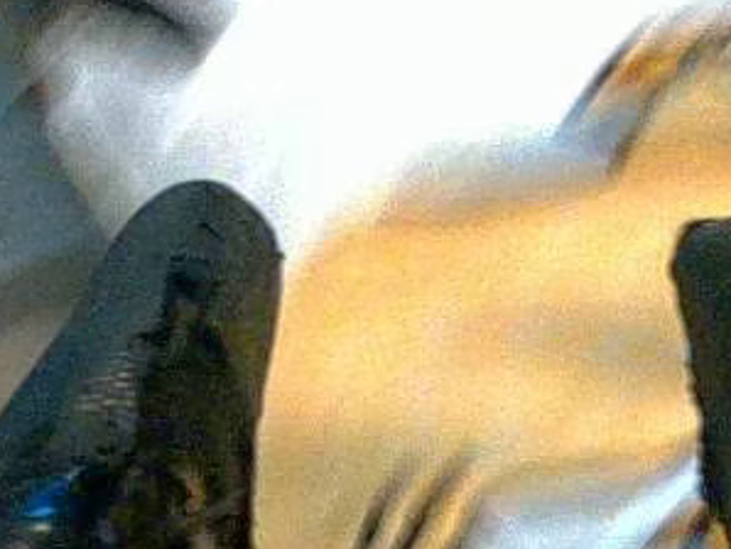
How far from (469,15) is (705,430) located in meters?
0.465

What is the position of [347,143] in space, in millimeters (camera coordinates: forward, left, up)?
(471, 10, 63)

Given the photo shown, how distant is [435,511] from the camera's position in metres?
0.286

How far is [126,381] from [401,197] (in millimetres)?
322

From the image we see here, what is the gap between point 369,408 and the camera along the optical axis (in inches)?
12.34

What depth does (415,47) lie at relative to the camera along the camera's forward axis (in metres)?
0.523

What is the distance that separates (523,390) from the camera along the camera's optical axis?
0.296 m

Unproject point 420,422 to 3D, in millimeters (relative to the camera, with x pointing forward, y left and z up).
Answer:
(304, -16, -44)

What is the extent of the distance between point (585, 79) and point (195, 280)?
15.53 inches

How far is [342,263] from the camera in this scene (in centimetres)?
36.9

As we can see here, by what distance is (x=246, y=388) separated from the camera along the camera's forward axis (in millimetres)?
87

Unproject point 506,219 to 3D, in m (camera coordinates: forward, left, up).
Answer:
(0.346, -0.049, 0.020)

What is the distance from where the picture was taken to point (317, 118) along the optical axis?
50.1cm

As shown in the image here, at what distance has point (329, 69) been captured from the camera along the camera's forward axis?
532 millimetres

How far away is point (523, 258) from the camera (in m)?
0.328
